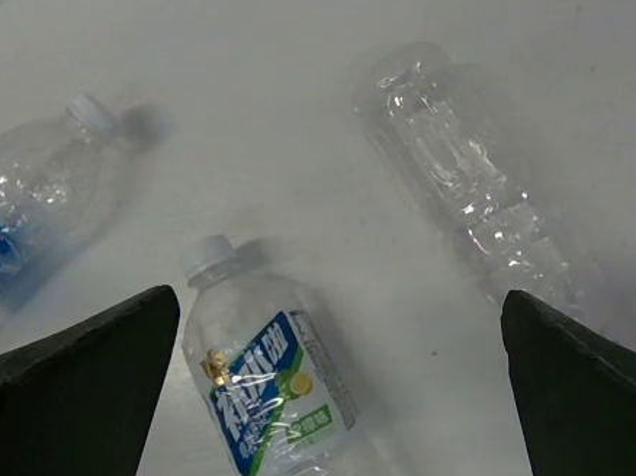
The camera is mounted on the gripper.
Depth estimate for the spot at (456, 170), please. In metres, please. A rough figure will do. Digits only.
0.32

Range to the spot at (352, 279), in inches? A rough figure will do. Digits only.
13

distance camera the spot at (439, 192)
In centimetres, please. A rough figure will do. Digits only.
33

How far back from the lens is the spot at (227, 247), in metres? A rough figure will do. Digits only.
0.32

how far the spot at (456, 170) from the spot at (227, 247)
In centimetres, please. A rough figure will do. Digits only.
14

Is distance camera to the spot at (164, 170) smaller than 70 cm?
yes

